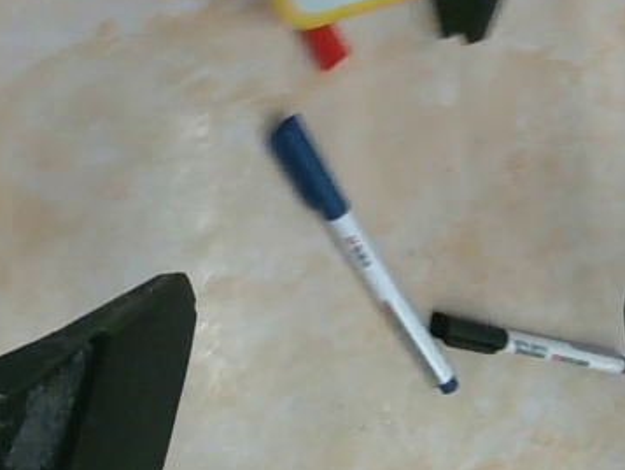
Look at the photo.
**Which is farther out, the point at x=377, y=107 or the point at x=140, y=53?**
the point at x=377, y=107

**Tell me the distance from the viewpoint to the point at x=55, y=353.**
around 105 mm

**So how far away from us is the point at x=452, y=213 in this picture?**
around 332 mm

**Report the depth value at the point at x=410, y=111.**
around 314 mm

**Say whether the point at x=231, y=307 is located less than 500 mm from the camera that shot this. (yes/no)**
yes

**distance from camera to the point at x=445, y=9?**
around 307 mm

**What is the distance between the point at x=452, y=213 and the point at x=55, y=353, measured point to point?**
around 248 mm

